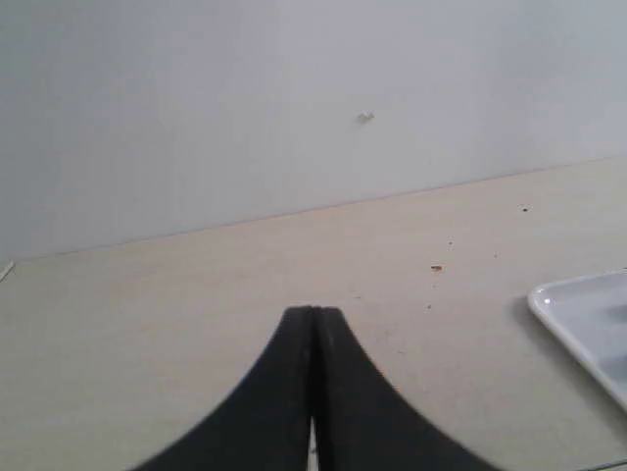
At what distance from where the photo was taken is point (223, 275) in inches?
22.58

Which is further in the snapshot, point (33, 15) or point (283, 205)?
point (283, 205)

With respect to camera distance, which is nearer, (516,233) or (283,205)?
(516,233)

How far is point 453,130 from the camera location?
2.201ft

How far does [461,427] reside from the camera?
1.123ft

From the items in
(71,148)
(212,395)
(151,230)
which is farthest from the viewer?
(151,230)

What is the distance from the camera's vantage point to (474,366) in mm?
391

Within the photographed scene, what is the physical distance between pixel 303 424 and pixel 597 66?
73.3 cm

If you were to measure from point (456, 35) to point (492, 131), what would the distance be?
0.482ft

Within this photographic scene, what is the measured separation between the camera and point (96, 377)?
44.5 centimetres

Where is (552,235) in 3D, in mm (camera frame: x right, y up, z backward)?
(273, -25, -552)

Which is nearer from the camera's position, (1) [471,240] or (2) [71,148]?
(1) [471,240]

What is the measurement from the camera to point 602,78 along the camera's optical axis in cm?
66.2

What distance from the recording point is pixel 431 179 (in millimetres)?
701

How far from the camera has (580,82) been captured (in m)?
0.661

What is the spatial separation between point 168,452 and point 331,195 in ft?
2.090

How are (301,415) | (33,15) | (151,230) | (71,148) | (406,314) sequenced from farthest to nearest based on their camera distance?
(151,230) → (71,148) → (33,15) → (406,314) → (301,415)

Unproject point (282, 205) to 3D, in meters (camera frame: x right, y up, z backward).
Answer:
(-0.042, 0.011, -0.691)

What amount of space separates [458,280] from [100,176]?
46.7 centimetres

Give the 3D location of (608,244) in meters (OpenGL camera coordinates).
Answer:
(0.316, -0.034, -0.519)

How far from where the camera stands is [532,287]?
474 millimetres

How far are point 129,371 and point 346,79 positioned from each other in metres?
0.418

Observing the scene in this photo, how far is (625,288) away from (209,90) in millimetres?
499
